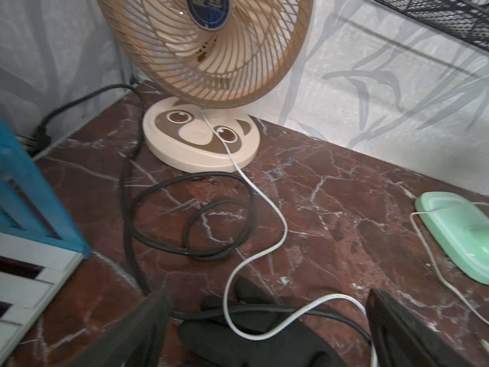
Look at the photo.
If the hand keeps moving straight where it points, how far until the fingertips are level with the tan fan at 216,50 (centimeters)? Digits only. 23.5
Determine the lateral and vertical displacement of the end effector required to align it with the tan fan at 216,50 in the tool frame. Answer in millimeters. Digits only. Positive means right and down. [-63, -110]
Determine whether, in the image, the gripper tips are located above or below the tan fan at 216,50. below
